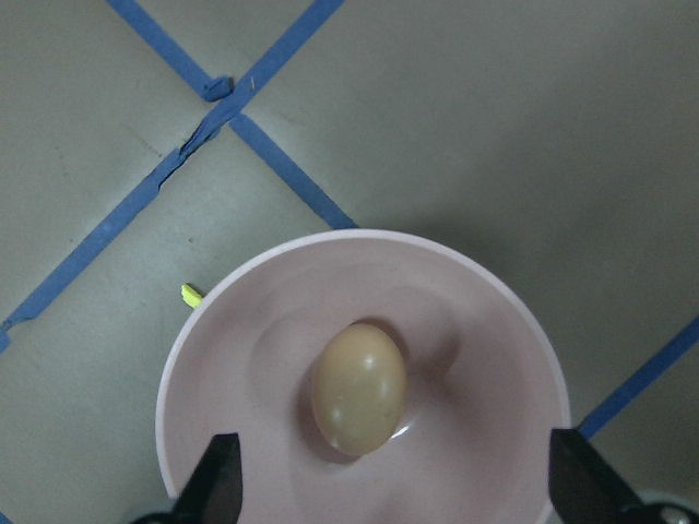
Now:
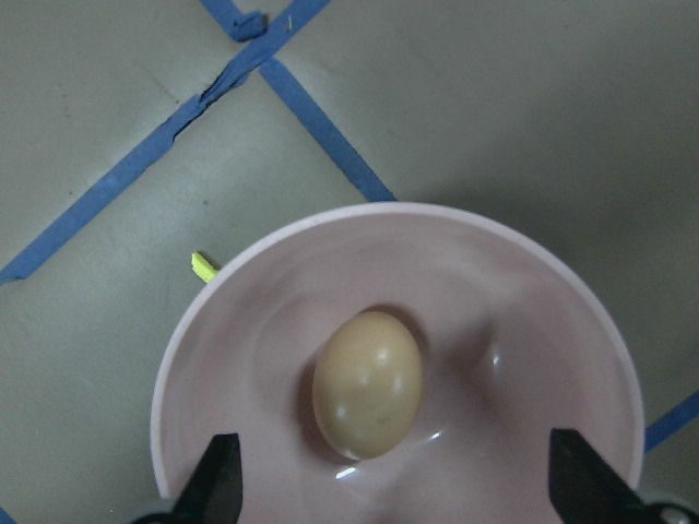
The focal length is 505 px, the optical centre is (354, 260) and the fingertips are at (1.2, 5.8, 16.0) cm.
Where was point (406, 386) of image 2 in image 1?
[392, 388]
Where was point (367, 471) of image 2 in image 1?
[360, 466]
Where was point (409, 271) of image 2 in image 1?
[384, 289]
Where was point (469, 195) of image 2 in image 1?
[421, 224]
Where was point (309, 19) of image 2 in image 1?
[268, 79]
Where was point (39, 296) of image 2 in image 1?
[48, 333]
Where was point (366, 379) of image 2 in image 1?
[356, 384]
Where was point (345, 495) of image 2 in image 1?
[340, 488]
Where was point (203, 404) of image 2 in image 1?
[204, 414]
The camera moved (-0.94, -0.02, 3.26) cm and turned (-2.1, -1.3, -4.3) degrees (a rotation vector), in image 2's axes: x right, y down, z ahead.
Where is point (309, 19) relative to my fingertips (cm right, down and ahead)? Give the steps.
In image 1: (268, 79)
Lens distortion: small
Corrected for the turn = (268, 79) rotated by (2.1, 1.3, 4.3) degrees = (293, 53)
Shift in y = 53 − 19 = 34 px
Pixels from centre = 53 − 260 = -207 px
Depth = (focal length × move down − pixels from centre × move ahead) ÷ shift = (505 × (-0.02) − (-207) × 3.26) ÷ 34 = (-10.1 − (-674.82)) ÷ 34 = 664.72 ÷ 34 = 19.6 cm
Right of the camera = (x − centre x) × depth ÷ focal length = (309 − 354) × 19.6 ÷ 505 = -1.7 cm
Down from the camera = (y − centre y) × depth ÷ focal length = (19 − 260) × 19.6 ÷ 505 = -9.4 cm
Offset = (right, down, depth) − fingertips = (-1.7, -9.4, 19.6) − (1.2, 5.8, 16.0) = (-2.9, -15.2, 3.6) cm
Between the fingers? no
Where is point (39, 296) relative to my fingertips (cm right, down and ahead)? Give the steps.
In image 1: (48, 333)
Lens distortion: small
Corrected for the turn = (48, 333) rotated by (2.1, 1.3, 4.3) degrees = (61, 291)
Shift in x = 61 − 39 = 22 px
Pixels from centre = 61 − 354 = -293 px
Depth = (focal length × move right − pixels from centre × move ahead) ÷ shift = (505 × (-0.94) − (-293) × 3.26) ÷ 22 = (-474.7 − (-955.18)) ÷ 22 = 480.48 ÷ 22 = 21.8 cm
Right of the camera = (x − centre x) × depth ÷ focal length = (39 − 354) × 21.8 ÷ 505 = -13.6 cm
Down from the camera = (y − centre y) × depth ÷ focal length = (296 − 260) × 21.8 ÷ 505 = 1.6 cm
Offset = (right, down, depth) − fingertips = (-13.6, 1.6, 21.8) − (1.2, 5.8, 16.0) = (-14.8, -4.2, 5.8) cm
Between the fingers? no
